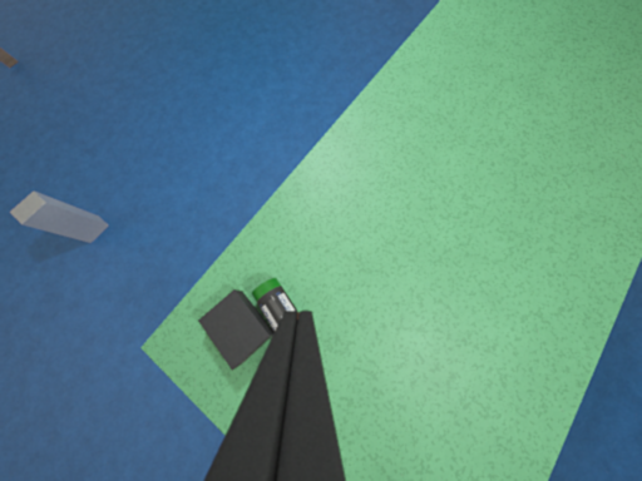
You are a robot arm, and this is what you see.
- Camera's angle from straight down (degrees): 16°
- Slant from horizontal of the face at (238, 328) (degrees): 0°
